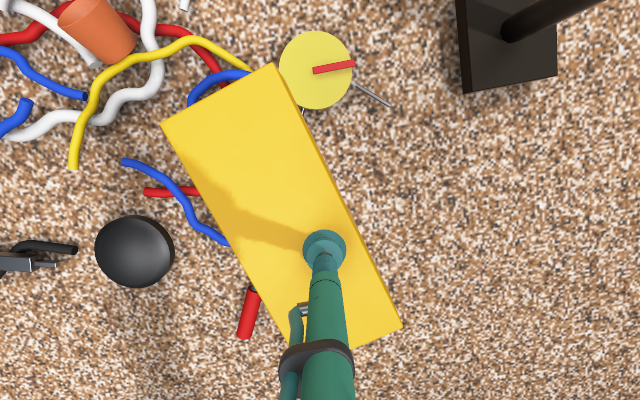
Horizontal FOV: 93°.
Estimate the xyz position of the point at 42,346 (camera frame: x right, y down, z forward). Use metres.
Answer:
(-0.509, 0.269, 0.561)

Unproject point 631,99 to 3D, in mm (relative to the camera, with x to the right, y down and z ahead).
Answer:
(484, -156, 475)

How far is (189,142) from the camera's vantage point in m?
0.213

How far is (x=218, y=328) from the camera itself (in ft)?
1.821

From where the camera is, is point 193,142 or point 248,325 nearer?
point 193,142

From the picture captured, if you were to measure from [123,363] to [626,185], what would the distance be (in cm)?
93.3

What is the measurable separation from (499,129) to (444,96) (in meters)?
0.104

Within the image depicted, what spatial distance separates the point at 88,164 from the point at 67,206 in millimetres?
83

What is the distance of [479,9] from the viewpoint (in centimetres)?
40.6

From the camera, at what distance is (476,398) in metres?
0.590

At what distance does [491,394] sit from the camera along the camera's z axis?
58.8 centimetres

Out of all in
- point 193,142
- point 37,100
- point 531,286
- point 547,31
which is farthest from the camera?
point 531,286

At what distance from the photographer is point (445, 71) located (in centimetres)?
46.5

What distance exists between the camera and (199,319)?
1.808 feet

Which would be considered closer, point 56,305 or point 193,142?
point 193,142

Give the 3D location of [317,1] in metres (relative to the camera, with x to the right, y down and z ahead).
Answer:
(-0.004, -0.288, 0.444)

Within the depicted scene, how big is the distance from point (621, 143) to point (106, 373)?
0.979 metres

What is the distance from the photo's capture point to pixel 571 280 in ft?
1.768

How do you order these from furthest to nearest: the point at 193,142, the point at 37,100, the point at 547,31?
the point at 37,100 > the point at 547,31 > the point at 193,142

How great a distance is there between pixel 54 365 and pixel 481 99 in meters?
0.882

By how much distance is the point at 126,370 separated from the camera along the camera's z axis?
573 millimetres

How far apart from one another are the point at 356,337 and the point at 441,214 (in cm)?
33.2

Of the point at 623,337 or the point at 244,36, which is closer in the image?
the point at 244,36
